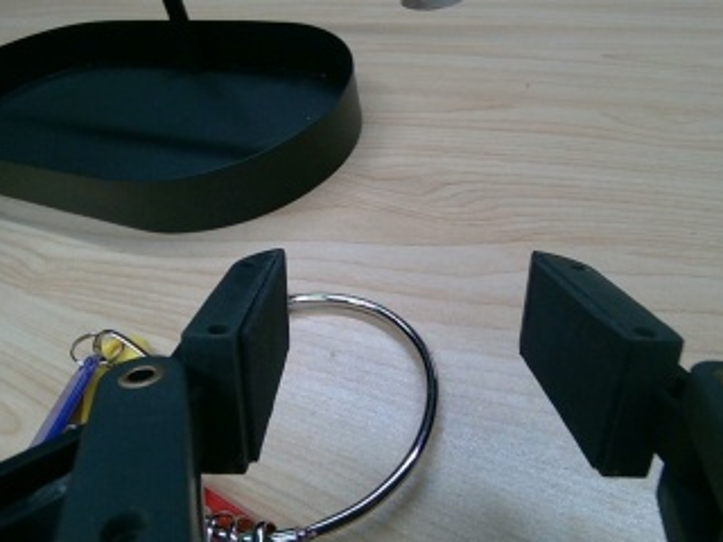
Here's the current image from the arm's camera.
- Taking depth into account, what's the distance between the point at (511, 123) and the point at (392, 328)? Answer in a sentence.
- They're about 5.4 inches apart.
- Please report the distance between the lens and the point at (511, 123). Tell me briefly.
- Estimated at 9.6 inches.
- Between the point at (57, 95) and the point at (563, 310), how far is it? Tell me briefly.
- 15.1 inches or so.
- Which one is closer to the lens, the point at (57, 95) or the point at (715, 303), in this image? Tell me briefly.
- Looks like the point at (715, 303).
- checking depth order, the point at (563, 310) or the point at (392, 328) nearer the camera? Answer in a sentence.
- That's the point at (563, 310).
